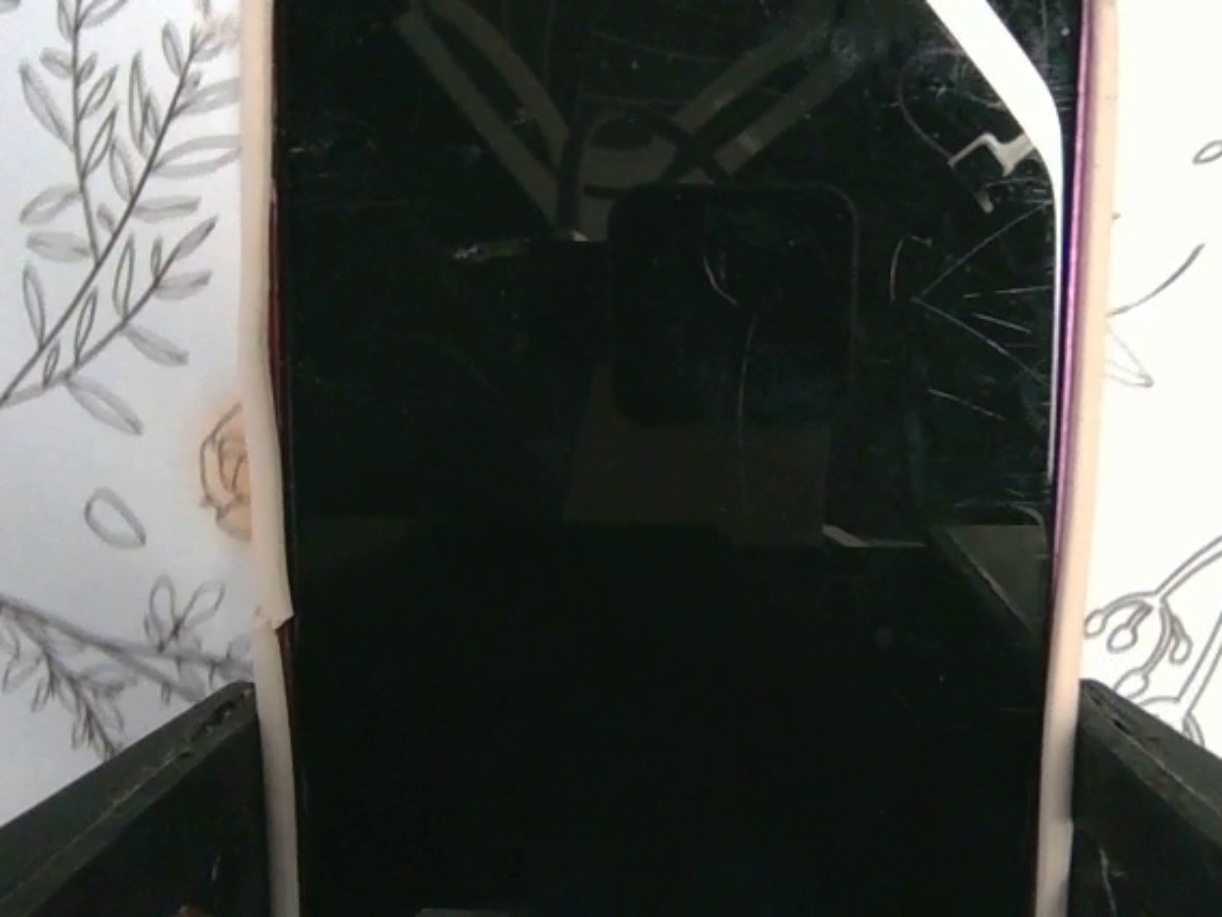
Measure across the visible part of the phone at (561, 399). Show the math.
Real size ≈ 8.3 cm
Edge pixels: (248, 399), (1093, 399)
Apparent size = 1093 − 248 = 845 px
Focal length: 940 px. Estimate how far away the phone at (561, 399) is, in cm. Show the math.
Distance from the camera = focal length × real size ÷ apparent size = 940 × 8.3 ÷ 845 = 9.2 cm
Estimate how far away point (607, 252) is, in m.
0.09
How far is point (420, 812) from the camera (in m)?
0.09
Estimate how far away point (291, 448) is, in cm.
9.1
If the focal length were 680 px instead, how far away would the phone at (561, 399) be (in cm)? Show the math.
Distance from the camera = focal length × real size ÷ apparent size = 680 × 8.3 ÷ 845 = 6.7 cm
